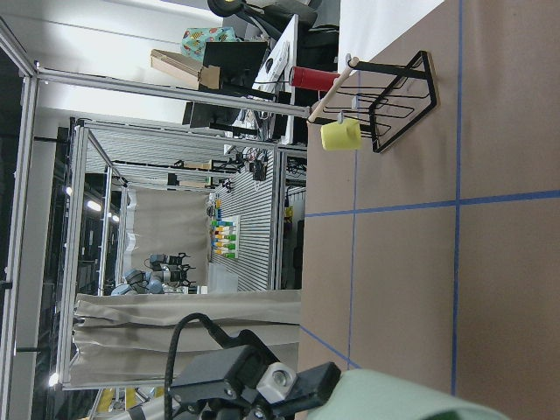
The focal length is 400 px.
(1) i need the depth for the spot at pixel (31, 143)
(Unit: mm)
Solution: Looks like 1255 millimetres.
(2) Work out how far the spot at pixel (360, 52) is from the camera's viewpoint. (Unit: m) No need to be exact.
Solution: I'd say 1.34 metres.
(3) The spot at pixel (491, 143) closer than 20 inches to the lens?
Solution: No.
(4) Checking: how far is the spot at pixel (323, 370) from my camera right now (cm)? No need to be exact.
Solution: I'd say 37 centimetres.
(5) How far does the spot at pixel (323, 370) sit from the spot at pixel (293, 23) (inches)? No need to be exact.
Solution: About 84 inches apart.
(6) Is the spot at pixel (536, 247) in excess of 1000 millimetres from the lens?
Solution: No.
